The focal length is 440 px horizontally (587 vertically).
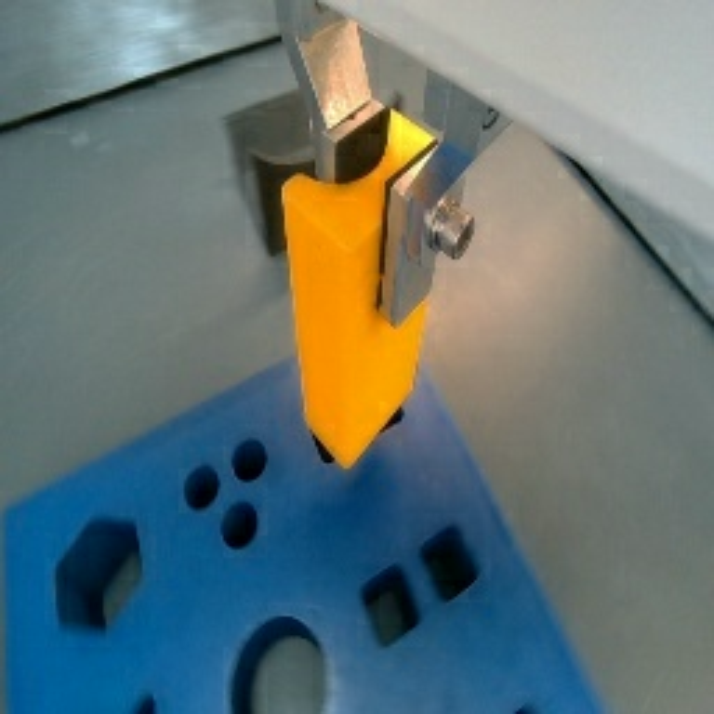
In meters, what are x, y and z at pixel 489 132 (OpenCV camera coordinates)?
(0.032, -0.039, 0.098)

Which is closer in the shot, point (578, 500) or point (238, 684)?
point (238, 684)

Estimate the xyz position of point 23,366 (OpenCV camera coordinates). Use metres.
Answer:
(-0.237, 0.004, 0.315)

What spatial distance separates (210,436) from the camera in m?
0.239

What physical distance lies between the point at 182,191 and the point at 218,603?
0.956 ft

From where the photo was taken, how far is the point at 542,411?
30.2 cm

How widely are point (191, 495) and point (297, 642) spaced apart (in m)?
0.084

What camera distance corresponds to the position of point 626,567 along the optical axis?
25.9cm

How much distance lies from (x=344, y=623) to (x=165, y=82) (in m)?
0.457

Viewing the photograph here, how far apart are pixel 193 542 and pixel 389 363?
0.398 feet

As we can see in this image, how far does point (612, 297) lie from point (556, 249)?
5.2 centimetres

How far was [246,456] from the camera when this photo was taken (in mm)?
243

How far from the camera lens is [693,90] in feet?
0.180

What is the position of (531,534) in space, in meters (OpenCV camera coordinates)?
(0.112, 0.080, 0.267)

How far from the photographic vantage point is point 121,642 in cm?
19.6

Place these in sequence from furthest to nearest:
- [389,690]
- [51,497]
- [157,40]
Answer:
[157,40] → [51,497] → [389,690]

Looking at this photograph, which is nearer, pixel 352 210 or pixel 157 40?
pixel 352 210

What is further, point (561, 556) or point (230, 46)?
point (230, 46)

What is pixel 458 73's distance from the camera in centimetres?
7.4

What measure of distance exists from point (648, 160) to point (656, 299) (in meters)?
0.349

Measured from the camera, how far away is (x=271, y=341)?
0.326 meters

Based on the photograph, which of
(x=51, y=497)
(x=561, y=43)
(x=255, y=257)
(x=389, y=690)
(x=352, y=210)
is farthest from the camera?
(x=255, y=257)

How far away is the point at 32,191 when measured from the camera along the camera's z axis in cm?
39.3
